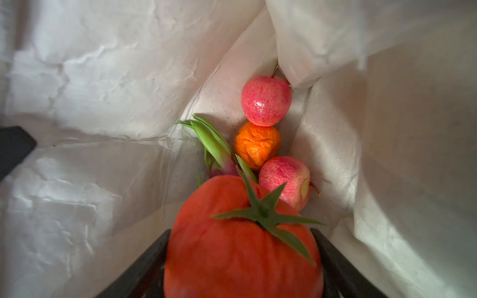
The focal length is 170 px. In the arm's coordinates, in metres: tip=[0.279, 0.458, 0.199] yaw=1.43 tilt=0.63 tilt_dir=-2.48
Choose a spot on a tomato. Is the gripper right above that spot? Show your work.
Tomato: pixel (242, 232)
Spot straight below the gripper: (239, 238)
Error right in the picture ≈ 0.014 m
Error up in the picture ≈ 0.018 m
Picture right, in the arm's axes = (cos(yaw), sin(yaw)) = (cos(1.43), sin(1.43)) = (0.140, 0.990)
Picture up, in the arm's axes = (-sin(yaw), cos(yaw)) = (-0.990, 0.140)
Move = error right × picture right + error up × picture up = 0.014 × (0.140, 0.990) + 0.018 × (-0.990, 0.140) = (-0.016, 0.016) m
New position = tip + move = (0.279, 0.458) + (-0.016, 0.016) = (0.263, 0.474) m
Distance to move = √((-0.016)² + 0.016²) = 0.023 m
Lined up (within 0.02 m)? 0.023 ≥ 0.02, so no
